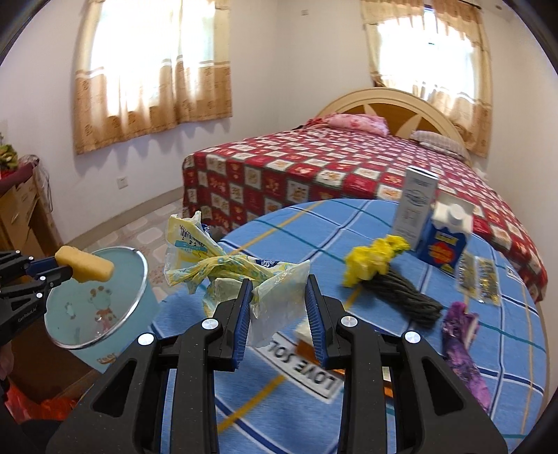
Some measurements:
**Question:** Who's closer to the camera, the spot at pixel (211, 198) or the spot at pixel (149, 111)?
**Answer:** spot at pixel (211, 198)

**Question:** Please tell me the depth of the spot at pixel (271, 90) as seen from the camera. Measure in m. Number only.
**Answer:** 2.37

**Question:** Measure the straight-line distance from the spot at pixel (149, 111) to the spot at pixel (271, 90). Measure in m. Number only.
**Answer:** 1.67

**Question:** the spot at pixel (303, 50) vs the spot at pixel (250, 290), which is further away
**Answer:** spot at pixel (303, 50)

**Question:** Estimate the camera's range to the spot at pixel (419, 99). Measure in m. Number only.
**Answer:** 1.61

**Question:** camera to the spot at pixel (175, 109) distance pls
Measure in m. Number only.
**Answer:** 1.46

